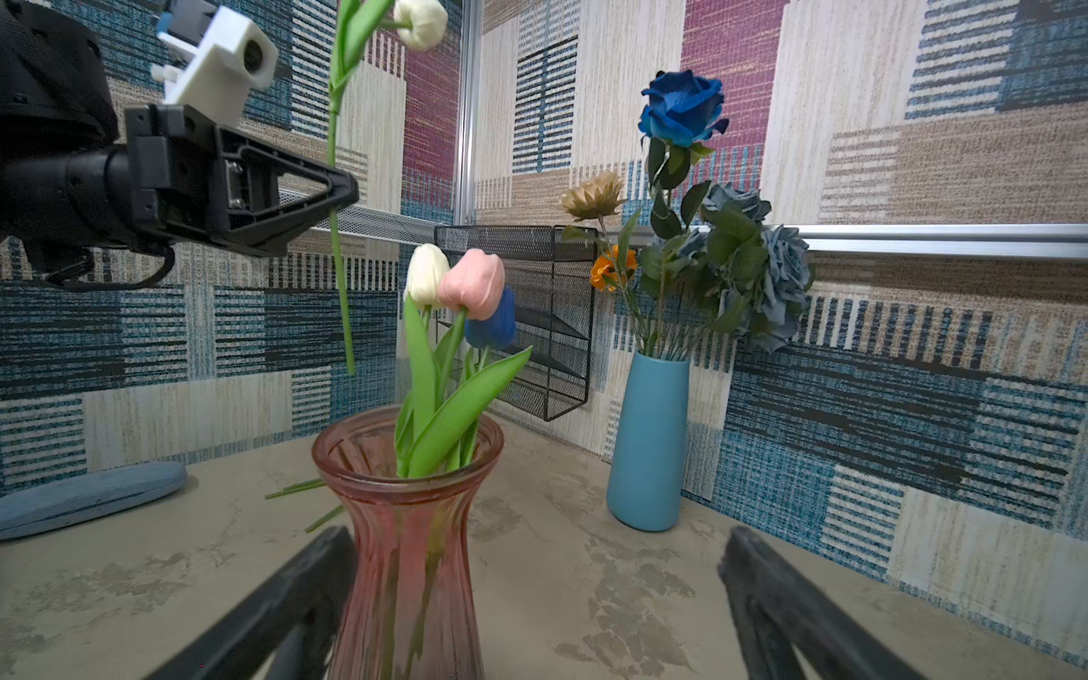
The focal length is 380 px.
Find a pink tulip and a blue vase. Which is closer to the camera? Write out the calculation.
Pink tulip: at (470, 289), depth ≈ 22.3 cm
Blue vase: at (651, 435), depth ≈ 48.9 cm
Comparison: 22.3 < 48.9
Closer to the camera: pink tulip
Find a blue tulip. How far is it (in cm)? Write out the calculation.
Pixel: (493, 334)
Opposite edges: (472, 345), (514, 310)
Size in the image = √((514 - 472)² + (345 - 310)²) = 55 px
Physical size ≈ 3.6 cm
Depth = focal length × physical size / size in the image = 380 × 3.6 / 55 = 24.9 cm
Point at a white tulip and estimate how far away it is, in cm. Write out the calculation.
Pixel: (428, 267)
Opposite edges: (418, 307), (435, 245)
Size in the image = √((435 - 418)² + (307 - 245)²) = 64 px
Physical size ≈ 4.3 cm
Depth = focal length × physical size / size in the image = 380 × 4.3 / 64 = 25.5 cm
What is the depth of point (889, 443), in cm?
47.6
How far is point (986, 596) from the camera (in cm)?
42.6
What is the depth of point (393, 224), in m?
0.79
